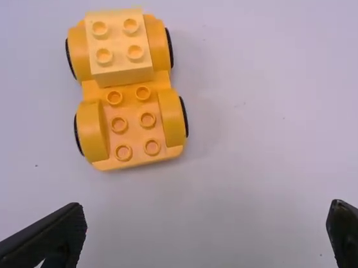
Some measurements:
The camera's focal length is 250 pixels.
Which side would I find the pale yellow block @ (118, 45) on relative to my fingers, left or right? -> left
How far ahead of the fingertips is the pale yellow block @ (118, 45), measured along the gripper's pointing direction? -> 7.1 cm
